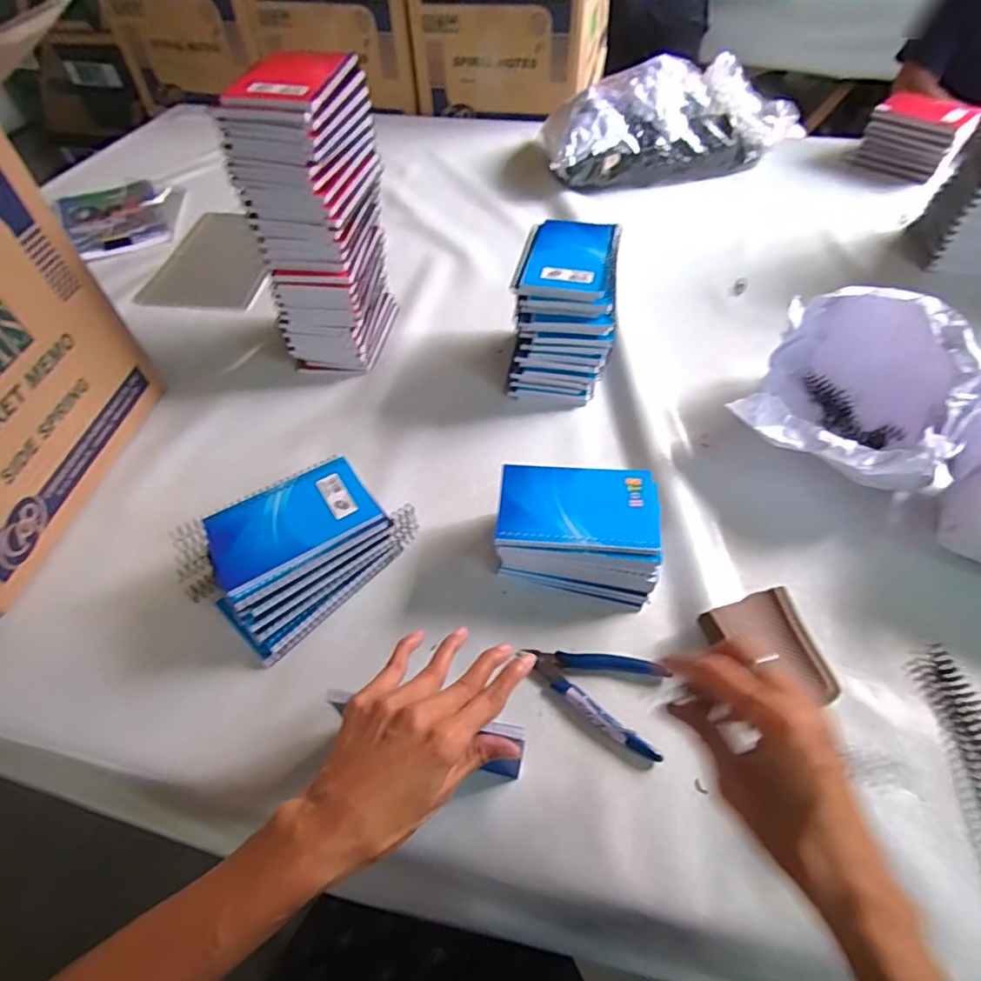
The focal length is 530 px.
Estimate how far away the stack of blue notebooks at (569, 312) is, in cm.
59.5
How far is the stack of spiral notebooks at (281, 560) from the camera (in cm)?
46.7
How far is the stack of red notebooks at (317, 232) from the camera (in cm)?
58.0
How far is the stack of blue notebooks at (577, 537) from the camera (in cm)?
46.6
